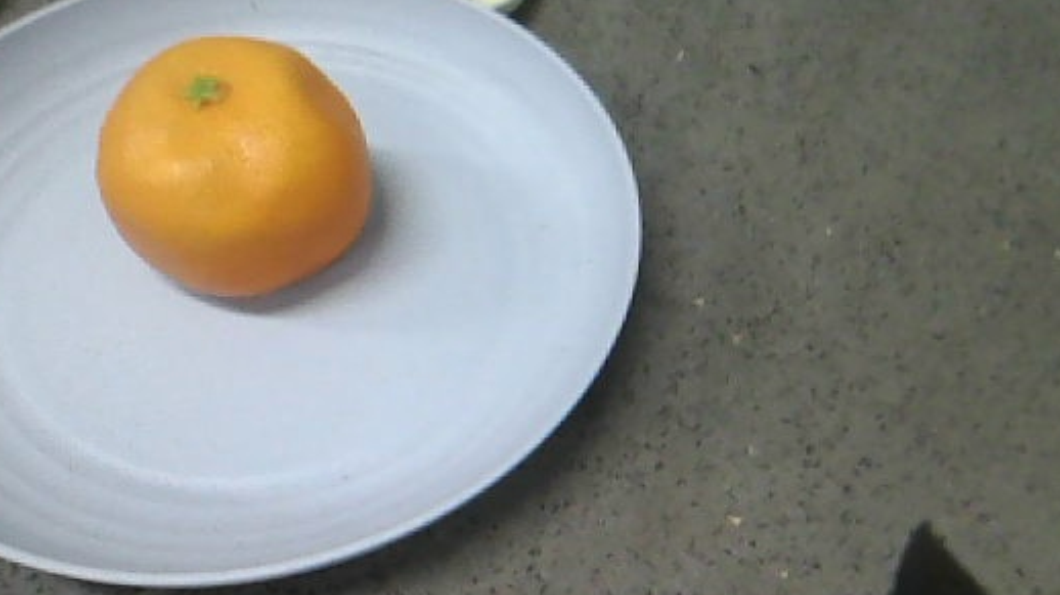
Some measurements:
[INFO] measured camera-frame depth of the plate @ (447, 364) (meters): 0.29
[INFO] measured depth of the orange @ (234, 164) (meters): 0.26
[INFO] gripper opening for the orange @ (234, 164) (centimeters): 7
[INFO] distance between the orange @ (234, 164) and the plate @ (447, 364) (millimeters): 79
